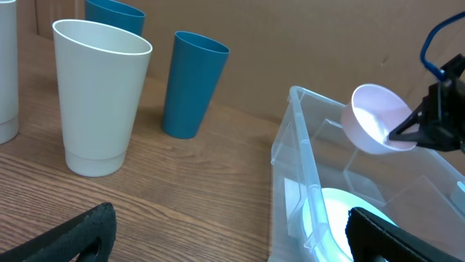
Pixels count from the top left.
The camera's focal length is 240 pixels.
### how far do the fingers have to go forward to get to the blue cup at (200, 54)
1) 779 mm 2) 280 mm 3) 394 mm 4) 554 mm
2

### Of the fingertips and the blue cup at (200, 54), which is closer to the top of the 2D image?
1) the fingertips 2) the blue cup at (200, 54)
2

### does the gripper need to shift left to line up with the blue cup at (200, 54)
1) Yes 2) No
1

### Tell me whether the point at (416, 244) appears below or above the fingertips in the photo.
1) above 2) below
2

